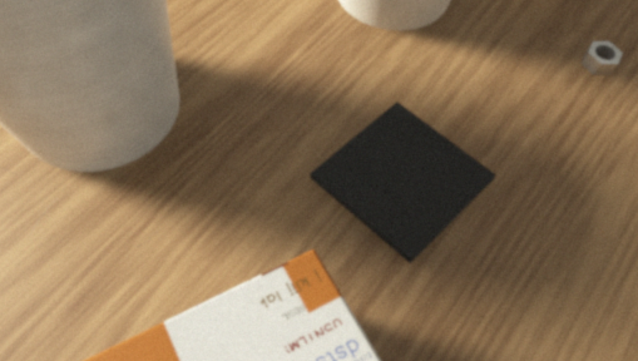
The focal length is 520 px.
**Question:** Quick one: depth of the cup at pixel (28,24)?
**Answer:** 12.8 cm

**Question:** Say the depth of the nut at pixel (602,58).
**Answer:** 22.8 cm

**Question:** which is nearer, the spot at (583,277) or the spot at (416,129)
**Answer:** The spot at (583,277)

**Question:** The spot at (622,193) — depth?
**Answer:** 19.2 cm

**Question:** How much greater is the camera distance to the spot at (276,15) than to the tile at pixel (402,179)?
**Answer:** 5.0 cm

**Question:** How much farther away does the spot at (431,13) sit than the spot at (494,230)?
**Answer:** 4.9 cm

**Question:** Find the depth of the spot at (377,54).
**Answer:** 22.7 cm

**Question:** Estimate the distance that separates the tile at pixel (402,179) and the nut at pixel (602,58).
**Answer:** 11.4 cm

